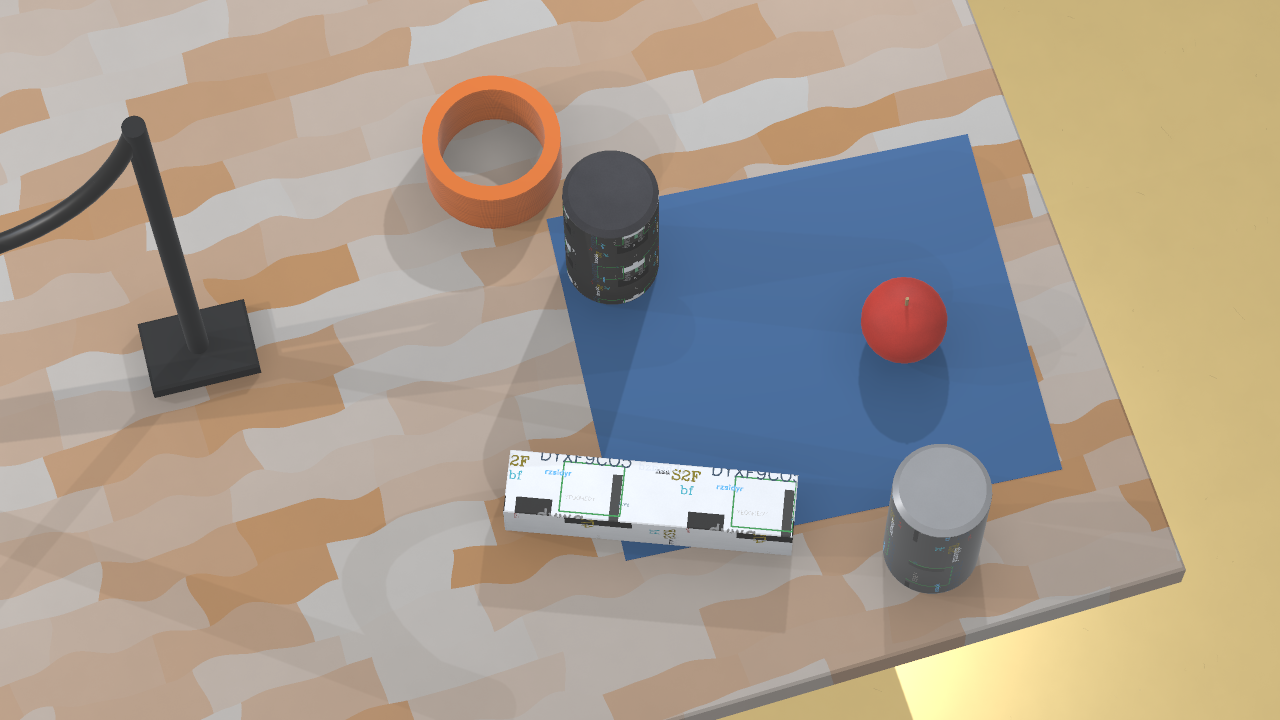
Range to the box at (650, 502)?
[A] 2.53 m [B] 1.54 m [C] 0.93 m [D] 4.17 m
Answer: [A] 2.53 m
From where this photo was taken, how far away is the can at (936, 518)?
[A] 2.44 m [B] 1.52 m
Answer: [A] 2.44 m
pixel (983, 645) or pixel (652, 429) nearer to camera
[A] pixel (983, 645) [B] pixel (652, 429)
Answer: [B] pixel (652, 429)
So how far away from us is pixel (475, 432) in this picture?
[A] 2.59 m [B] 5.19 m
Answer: [A] 2.59 m
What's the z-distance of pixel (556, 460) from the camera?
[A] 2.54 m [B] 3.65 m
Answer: [A] 2.54 m
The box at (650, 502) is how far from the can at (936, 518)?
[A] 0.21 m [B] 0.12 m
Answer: [A] 0.21 m
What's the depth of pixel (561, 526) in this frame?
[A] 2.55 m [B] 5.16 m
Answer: [A] 2.55 m
